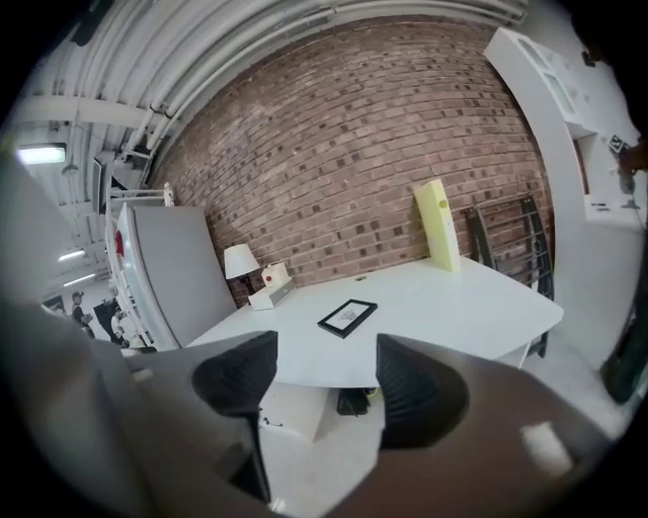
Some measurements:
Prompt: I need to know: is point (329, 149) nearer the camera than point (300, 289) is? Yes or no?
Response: yes

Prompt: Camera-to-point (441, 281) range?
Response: 43.4 cm

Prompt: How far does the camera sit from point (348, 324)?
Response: 38.7 cm

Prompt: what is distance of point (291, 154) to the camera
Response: 73.8 cm

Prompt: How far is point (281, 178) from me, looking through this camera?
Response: 78.4 cm

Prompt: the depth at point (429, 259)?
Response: 65.7 cm

